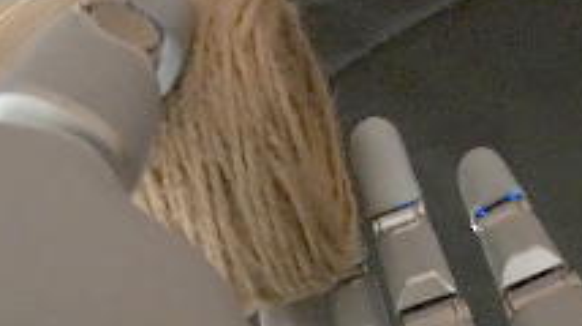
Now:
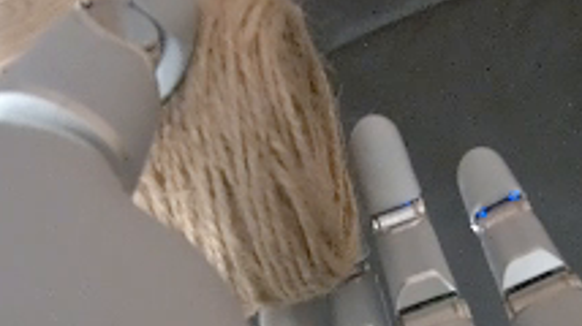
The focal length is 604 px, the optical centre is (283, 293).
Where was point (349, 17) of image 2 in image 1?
[386, 15]
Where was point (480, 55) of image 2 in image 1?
[515, 36]
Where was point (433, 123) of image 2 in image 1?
[476, 102]
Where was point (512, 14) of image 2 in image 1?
out of view
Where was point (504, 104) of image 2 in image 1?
[541, 79]
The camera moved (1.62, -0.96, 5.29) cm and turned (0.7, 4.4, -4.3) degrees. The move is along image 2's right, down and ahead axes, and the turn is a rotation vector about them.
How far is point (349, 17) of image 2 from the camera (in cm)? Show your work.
In image 1: (386, 15)
Lens distortion: small, but non-square pixels can throw off triangulation
Depth by eye ≈ 46.6 cm
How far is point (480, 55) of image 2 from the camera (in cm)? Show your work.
In image 1: (515, 36)
Lens distortion: small, but non-square pixels can throw off triangulation
Depth by eye ≈ 40.3 cm
